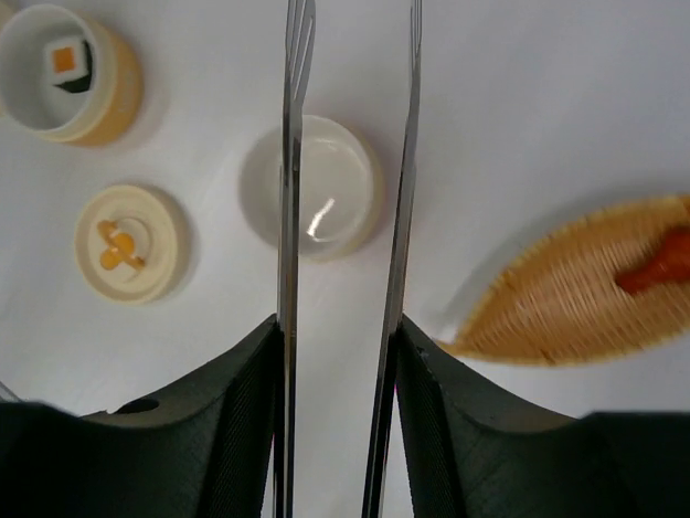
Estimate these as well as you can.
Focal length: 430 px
Seen from the camera, the point at (497, 236) lies at a depth of 355 mm.
The point at (48, 24) has a depth from the camera of 385 mm.
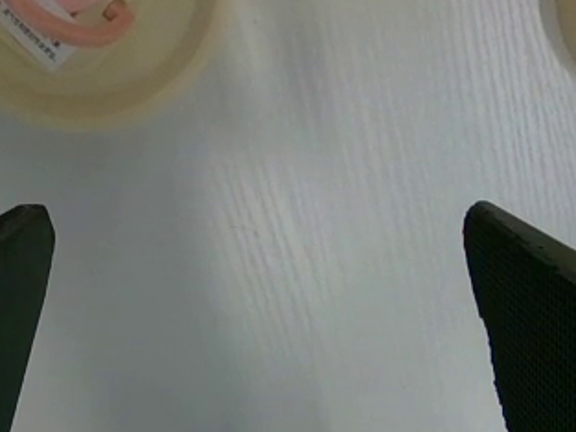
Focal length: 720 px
Seen from the camera, the point at (170, 164) lies at a depth of 287 mm.
The point at (300, 295) has a depth from the camera of 312 mm.
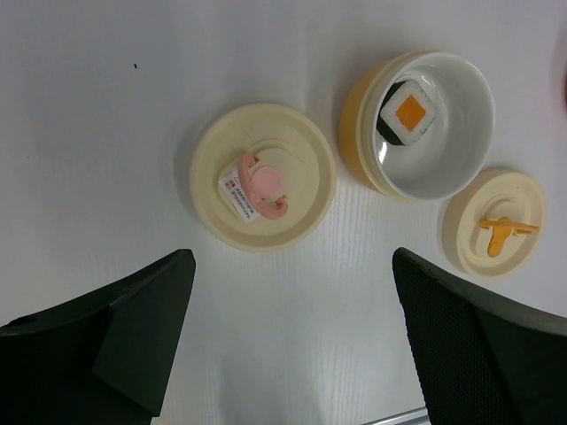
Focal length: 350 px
Seen from the camera, the point at (392, 79) lies at a depth of 236 mm.
The point at (475, 144) has a depth from the camera of 279 mm.
